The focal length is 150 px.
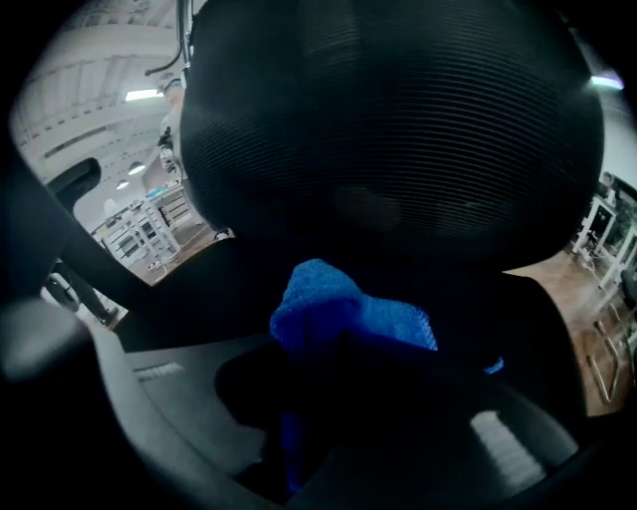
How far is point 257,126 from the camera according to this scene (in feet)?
0.318

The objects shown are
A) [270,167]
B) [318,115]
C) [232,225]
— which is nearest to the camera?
[318,115]

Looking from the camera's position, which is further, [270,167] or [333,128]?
[270,167]

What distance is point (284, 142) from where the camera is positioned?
0.345ft

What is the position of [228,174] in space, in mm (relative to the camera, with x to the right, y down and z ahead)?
(-106, -90, 146)

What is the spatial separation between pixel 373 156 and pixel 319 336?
126 mm

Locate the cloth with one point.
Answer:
[337,308]

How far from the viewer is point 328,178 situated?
0.394 feet

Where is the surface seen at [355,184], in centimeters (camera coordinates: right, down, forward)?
(2.9, -5.7, 11.7)

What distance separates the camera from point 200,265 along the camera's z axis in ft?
0.677

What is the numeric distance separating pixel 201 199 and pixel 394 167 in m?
0.264

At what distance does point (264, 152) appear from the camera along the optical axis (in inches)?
4.56

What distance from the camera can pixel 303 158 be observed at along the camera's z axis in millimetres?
112

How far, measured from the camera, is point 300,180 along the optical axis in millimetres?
130

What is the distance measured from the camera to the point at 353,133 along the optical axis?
0.285ft

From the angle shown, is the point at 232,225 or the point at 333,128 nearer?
the point at 333,128

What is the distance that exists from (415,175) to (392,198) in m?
0.026

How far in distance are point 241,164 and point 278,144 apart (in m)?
0.052
